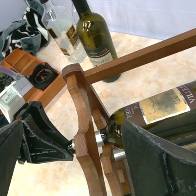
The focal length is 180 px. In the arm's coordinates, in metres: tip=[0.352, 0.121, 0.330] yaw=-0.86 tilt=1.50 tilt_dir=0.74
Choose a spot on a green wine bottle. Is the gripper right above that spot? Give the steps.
Green wine bottle: at (181, 104)
Going straight down, the gripper lands at: (99, 154)
Offset right in the image ≈ 0.112 m
Offset up in the image ≈ 0.062 m
Image right, in the arm's axes = (cos(yaw), sin(yaw)) = (cos(-0.86), sin(-0.86)) = (0.652, -0.758)
Image up, in the arm's axes = (-sin(yaw), cos(yaw)) = (0.758, 0.652)
Move = offset right · image right + offset up · image up = 0.112 · (0.652, -0.758) + 0.062 · (0.758, 0.652) = (0.120, -0.044) m
New position = tip + move = (0.352, 0.121) + (0.120, -0.044) = (0.472, 0.077) m
Length of the move = √(0.120² + (-0.044)²) = 0.128 m
Lined up (within 0.02 m)? 0.128 ≥ 0.02, so no
